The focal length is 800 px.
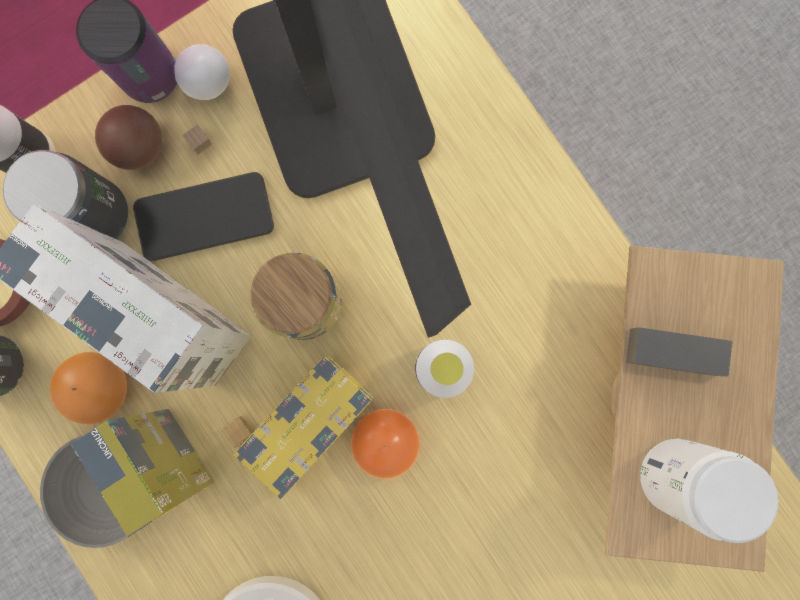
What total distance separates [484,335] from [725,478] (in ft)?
1.026

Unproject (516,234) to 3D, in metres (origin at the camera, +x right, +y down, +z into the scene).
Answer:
(0.125, -0.070, 0.858)

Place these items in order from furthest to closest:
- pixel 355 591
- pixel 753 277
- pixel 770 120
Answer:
1. pixel 770 120
2. pixel 355 591
3. pixel 753 277

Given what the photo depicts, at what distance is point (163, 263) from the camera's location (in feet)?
2.809

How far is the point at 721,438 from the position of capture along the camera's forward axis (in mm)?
727

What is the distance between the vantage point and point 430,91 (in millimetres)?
871

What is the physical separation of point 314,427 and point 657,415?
12.59 inches

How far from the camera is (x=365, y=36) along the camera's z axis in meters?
0.366

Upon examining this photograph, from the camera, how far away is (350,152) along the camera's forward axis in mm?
855

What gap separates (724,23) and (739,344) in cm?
119.7

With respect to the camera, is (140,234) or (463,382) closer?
(463,382)

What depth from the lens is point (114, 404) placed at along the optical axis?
0.799 m

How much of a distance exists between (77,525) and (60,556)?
35.52 inches

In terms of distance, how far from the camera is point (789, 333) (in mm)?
1632

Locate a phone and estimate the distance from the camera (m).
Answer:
(203, 216), 0.852 m

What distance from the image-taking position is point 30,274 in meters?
0.644

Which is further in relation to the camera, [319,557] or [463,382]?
[319,557]

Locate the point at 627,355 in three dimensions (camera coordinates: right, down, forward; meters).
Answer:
(0.208, 0.051, 0.732)

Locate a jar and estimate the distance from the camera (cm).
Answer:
[295,296], 75.0 cm
